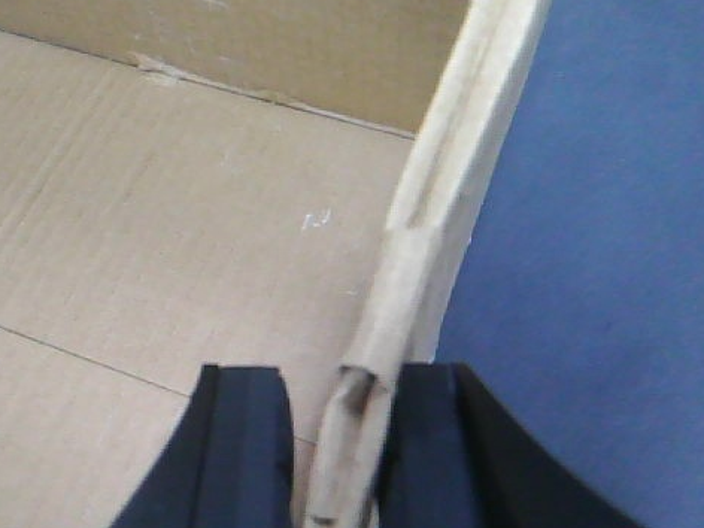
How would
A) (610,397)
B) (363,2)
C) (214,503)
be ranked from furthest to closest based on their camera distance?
(610,397)
(363,2)
(214,503)

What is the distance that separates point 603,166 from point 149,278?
1.050ft

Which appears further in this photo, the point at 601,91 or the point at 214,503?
the point at 601,91

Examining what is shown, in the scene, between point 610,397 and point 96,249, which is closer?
point 96,249

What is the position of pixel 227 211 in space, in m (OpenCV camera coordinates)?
(-0.054, -0.023, 0.321)

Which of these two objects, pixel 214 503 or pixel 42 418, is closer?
pixel 214 503

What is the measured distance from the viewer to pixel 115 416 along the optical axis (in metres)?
0.288

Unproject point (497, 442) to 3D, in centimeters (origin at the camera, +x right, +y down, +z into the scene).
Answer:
(1.7, 2.1, 9.1)

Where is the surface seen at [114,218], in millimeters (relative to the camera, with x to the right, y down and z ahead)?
(-104, -20, 322)

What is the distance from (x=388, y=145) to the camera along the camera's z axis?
0.344 meters

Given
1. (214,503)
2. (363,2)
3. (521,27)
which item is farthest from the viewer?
(363,2)

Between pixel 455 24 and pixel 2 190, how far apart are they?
0.213m

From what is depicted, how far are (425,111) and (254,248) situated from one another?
0.100 meters

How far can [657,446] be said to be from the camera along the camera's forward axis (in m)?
0.428

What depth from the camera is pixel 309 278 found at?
1.031 feet

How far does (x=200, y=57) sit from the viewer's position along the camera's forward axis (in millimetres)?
333

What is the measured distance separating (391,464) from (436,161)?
0.042 metres

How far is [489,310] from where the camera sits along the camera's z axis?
16.36 inches

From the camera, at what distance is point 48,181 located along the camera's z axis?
0.332m

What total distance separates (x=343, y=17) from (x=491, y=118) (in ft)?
0.616

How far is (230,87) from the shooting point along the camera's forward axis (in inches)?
13.46

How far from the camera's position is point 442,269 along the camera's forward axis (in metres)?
0.117

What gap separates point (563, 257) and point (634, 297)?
0.049 metres
